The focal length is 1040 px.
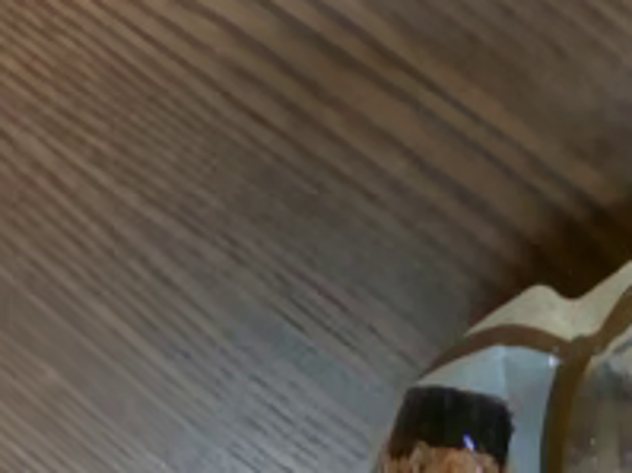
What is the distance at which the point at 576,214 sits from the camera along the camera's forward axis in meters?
0.218

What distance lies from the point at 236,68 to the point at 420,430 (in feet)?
0.301

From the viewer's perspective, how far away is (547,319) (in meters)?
0.200

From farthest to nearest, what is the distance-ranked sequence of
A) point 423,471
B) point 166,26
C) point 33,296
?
point 33,296, point 166,26, point 423,471

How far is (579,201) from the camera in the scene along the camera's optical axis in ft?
0.713

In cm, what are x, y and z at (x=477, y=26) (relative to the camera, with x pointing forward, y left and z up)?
(21.7, -3.5, 4.4)

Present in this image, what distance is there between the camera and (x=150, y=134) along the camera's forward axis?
244mm

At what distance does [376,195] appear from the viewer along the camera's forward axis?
0.231 meters

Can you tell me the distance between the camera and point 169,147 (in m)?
0.244

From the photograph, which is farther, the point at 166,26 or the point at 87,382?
the point at 87,382

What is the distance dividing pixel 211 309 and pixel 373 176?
0.169 ft

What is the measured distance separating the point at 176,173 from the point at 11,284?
54 mm

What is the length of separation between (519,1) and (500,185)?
0.039m

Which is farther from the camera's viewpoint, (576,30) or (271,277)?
(271,277)

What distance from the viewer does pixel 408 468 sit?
19.7 cm

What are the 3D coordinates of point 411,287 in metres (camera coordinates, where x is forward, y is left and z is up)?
(0.232, -0.022, -0.011)

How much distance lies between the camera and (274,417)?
24.9 centimetres

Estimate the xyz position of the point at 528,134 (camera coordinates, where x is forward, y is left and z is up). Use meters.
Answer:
(0.218, -0.046, 0.022)

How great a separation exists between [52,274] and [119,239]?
21 millimetres

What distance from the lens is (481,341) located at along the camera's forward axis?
20.2 cm

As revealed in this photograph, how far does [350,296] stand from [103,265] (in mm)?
62

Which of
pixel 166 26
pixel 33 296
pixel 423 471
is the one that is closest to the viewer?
pixel 423 471
